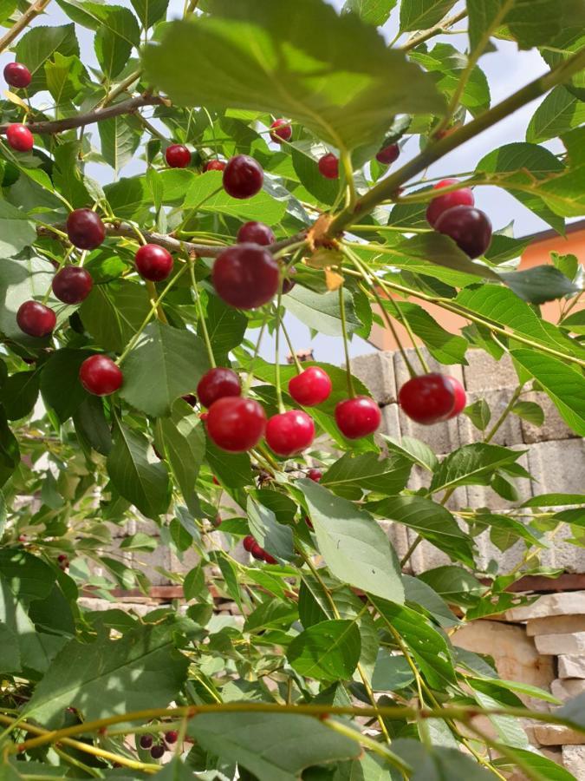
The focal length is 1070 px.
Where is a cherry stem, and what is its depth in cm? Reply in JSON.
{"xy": [201, 312], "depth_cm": 41.2}
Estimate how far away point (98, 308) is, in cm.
44.4
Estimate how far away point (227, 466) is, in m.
0.47
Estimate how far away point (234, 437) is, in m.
0.34
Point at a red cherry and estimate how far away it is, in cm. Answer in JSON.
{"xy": [245, 276], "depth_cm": 30.1}
